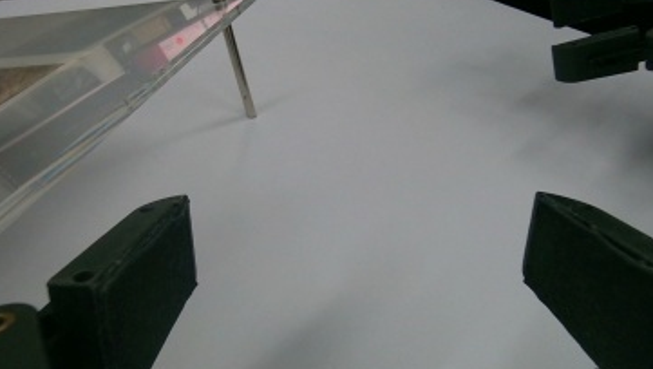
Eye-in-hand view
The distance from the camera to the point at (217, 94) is 10.6 inches.
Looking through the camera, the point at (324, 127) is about 9.9 inches away.
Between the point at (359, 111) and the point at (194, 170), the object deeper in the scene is the point at (359, 111).
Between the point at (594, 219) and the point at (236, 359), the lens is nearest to the point at (594, 219).
